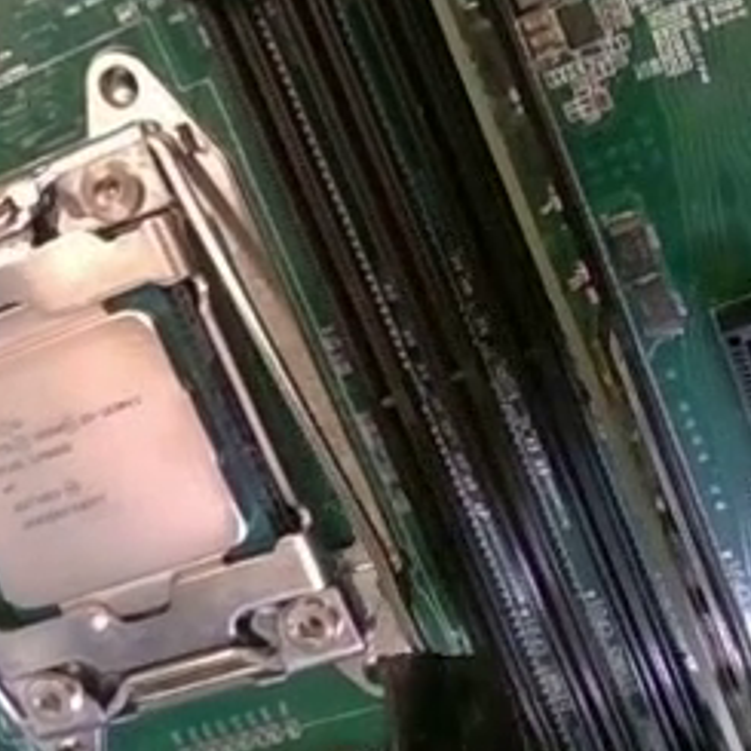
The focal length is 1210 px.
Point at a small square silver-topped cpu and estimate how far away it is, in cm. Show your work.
Location: (68, 449)
Opposite edges: (27, 344), (126, 584)
Span in the image = √((126 − 27)² + (584 − 344)²) = 260 px
True span ≈ 3.9 cm
Depth = focal length × true span / span in the image = 1210 × 3.9 / 260 = 18.1 cm
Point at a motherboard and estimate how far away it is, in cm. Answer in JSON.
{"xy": [173, 148], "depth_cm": 16.5}
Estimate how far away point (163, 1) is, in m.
0.163
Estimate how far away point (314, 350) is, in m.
0.172
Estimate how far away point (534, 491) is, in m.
0.170
